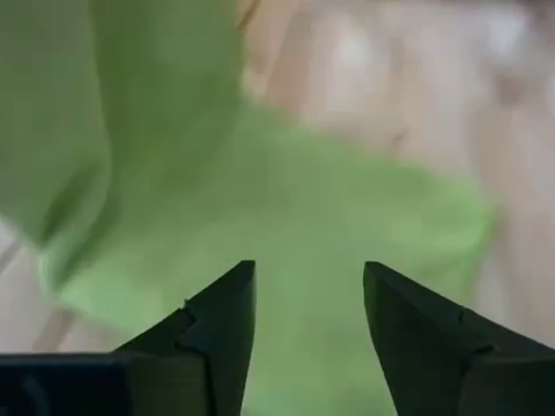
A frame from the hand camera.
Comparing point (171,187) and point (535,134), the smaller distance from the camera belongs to point (171,187).
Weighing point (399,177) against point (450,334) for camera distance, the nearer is point (450,334).
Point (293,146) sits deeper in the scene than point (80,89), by 3.5 in.
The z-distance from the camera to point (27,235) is 5.5 in.
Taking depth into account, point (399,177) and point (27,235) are 7.0 in apart.
